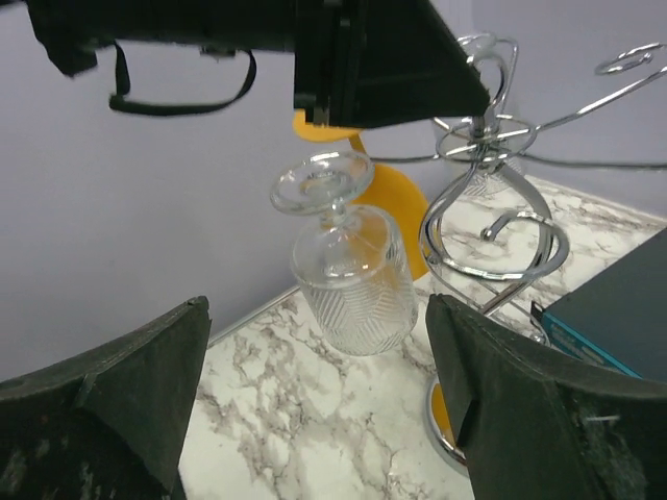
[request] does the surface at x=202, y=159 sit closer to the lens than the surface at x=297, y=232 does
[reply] yep
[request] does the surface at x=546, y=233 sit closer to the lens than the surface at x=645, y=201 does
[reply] yep
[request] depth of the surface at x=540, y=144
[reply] 702 mm
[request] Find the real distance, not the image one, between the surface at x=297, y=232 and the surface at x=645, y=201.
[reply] 529 mm
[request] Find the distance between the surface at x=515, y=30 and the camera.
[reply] 632 mm
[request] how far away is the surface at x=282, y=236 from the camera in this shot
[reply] 666 mm
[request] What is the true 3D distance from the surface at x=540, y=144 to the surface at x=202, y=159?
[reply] 558 mm
